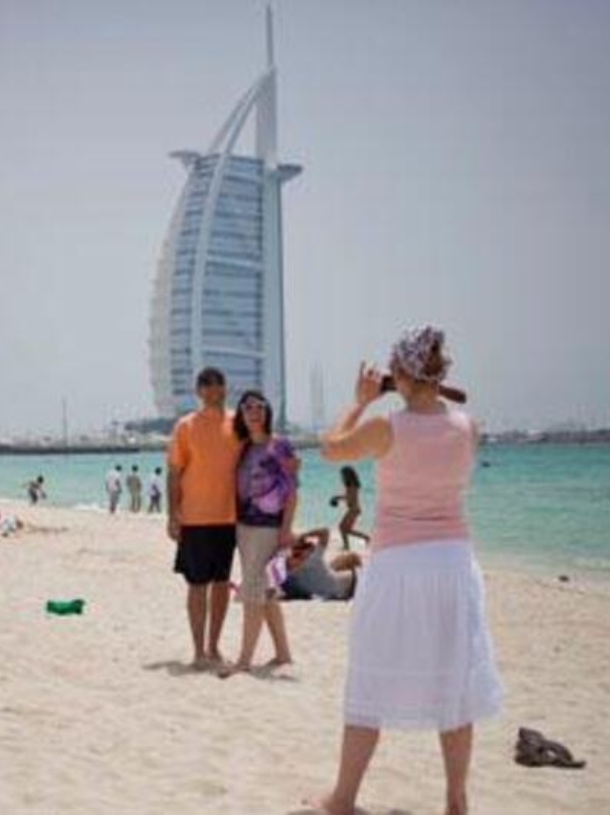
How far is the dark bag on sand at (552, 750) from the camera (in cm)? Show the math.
Opposite edges: (514, 748), (585, 762)
Physical size ≈ 29.8 cm
Apparent size = √((585 − 514)² + (762 − 748)²) = 72 px
Focal length ≈ 1030 px
Depth = focal length × physical size / apparent size = 1030 × 29.8 / 72 = 426.3 cm
